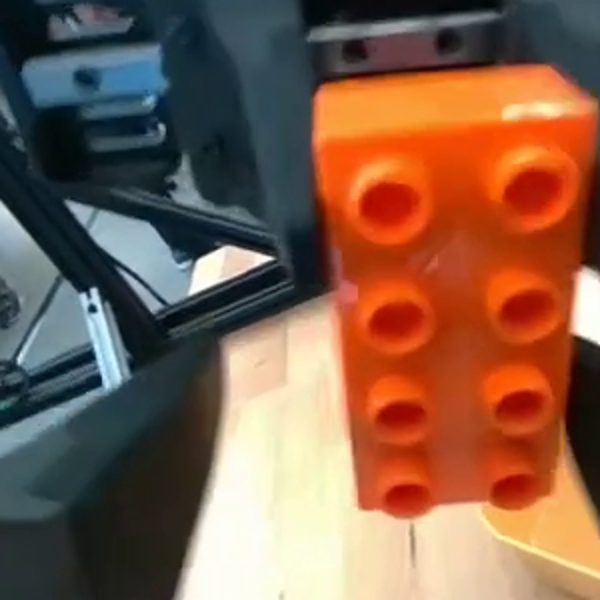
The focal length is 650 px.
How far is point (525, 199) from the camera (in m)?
0.08
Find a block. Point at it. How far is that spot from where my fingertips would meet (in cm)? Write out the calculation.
Where the fingertips would meet: pixel (402, 359), depth ≈ 10.9 cm
Block: pixel (459, 297), depth ≈ 8.1 cm
Forward = object depth - fingertip depth = 8.1 - 10.9 = -2.8 cm
Right of the fingertips ≈ 0.4 cm
Down from the fingertips ≈ -1.3 cm
Total distance = √(forward² + right² + down²) = √((-2.8)² + 0.4² + (-1.3)²) = 3.1 cm
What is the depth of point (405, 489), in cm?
9.9
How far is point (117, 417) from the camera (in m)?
0.07
